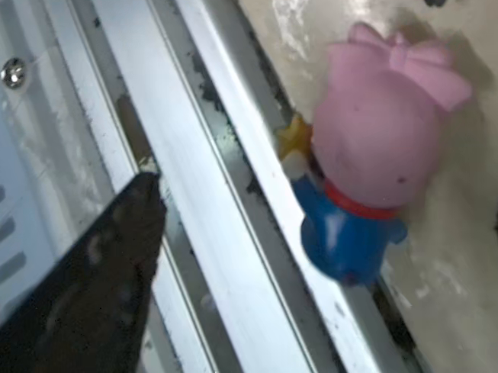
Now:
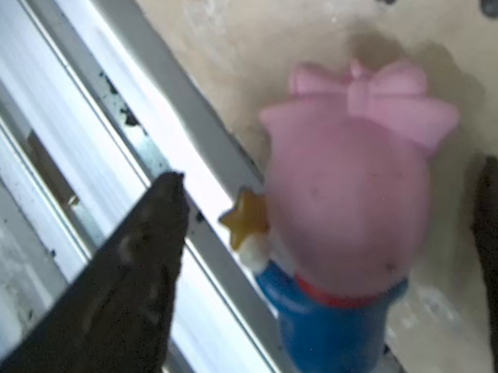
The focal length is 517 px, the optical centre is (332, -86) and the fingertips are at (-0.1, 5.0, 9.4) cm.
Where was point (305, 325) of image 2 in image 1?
[326, 225]
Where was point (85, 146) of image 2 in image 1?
[166, 111]
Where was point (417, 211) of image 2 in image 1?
[429, 151]
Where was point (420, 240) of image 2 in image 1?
[429, 173]
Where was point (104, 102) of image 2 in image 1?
[189, 77]
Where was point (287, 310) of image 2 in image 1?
[313, 213]
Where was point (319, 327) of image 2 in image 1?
[338, 228]
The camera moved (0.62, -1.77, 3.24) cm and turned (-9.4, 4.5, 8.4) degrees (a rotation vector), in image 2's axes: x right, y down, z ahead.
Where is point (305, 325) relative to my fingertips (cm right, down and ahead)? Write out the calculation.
In image 1: (326, 225)
Lens distortion: small
With the camera's turn undone = (326, 225) rotated by (9.4, -4.5, -8.4) degrees = (324, 120)
Shift in y = 120 - 325 = -205 px
Pixels from centre = 120 - (-86) = 206 px
Depth = (focal length × move down - pixels from centre × move ahead) / shift = (517 × (-1.77) - 206 × 3.24) / (-205) = (-915.09 - 667.44) / (-205) = -1582.53 / (-205) = 7.7 cm
Right of the camera ≈ -0.4 cm
Down from the camera ≈ 5.8 cm
From the fingertips = (right, down, depth) - fingertips = (-0.4, 5.8, 7.7) - (-0.1, 5.0, 9.4) = (-0.3, 0.8, -1.7) cm
Between the fingers? yes
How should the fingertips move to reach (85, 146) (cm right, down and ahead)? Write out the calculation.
In image 1: (166, 111)
Lens distortion: small
With the camera's turn undone = (166, 111) rotated by (9.4, -4.5, -8.4) degrees = (154, 47)
Shift in y = 47 - 146 = -99 px
Pixels from centre = 47 - (-86) = 133 px
Depth = (focal length × move down - pixels from centre × move ahead) / shift = (517 × (-1.77) - 133 × 3.24) / (-99) = (-915.09 - 430.92) / (-99) = -1346.01 / (-99) = 13.6 cm
Right of the camera ≈ -6.5 cm
Down from the camera ≈ 5.7 cm
From the fingertips = (right, down, depth) - fingertips = (-6.5, 5.7, 13.6) - (-0.1, 5.0, 9.4) = (-6.4, 0.7, 4.2) cm
Between the fingers? no
